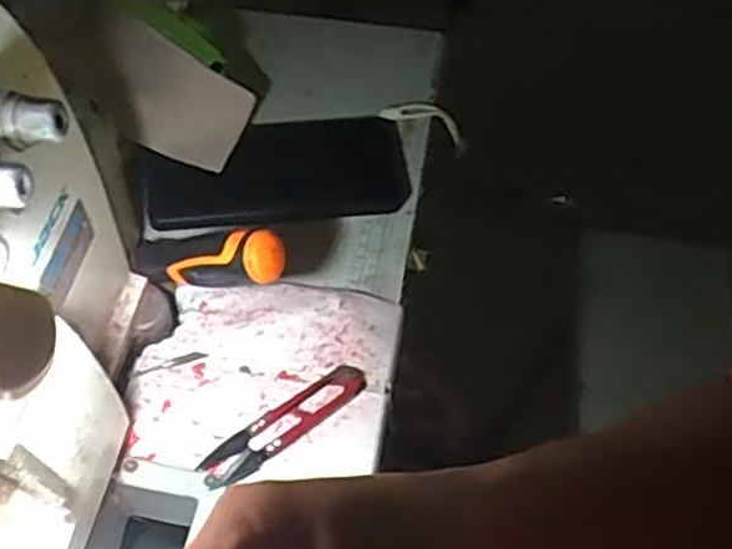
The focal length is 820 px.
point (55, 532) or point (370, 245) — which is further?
point (370, 245)

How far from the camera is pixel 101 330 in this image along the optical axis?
1.485 feet

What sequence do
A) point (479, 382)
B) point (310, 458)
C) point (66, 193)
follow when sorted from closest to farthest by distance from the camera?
point (66, 193)
point (310, 458)
point (479, 382)

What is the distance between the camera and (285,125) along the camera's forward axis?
23.78 inches

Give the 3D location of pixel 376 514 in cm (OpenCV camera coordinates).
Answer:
(0.3, 6.9, 23.0)

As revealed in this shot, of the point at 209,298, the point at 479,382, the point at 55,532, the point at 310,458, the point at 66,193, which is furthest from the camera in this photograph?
the point at 479,382

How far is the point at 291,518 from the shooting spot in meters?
0.220

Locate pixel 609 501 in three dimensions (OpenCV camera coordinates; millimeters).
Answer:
(86, 81, 291)

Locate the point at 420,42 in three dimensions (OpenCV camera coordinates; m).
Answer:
(0.041, -0.181, 0.677)

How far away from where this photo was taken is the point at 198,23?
23.62 inches

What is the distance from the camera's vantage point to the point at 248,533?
216mm

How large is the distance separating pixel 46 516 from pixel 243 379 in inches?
5.64

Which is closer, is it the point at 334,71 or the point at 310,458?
the point at 310,458

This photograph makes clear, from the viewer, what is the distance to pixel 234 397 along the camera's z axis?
0.450m

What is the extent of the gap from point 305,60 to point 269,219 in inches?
6.70

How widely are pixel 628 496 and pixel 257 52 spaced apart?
0.460 meters

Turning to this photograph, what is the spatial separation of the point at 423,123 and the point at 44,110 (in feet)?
1.128

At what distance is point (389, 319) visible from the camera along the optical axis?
1.623ft

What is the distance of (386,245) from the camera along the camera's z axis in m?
0.536

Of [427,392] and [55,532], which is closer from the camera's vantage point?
[55,532]

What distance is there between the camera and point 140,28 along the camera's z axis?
0.533 meters

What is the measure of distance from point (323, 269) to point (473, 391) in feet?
2.204

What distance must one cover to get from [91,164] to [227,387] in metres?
0.141
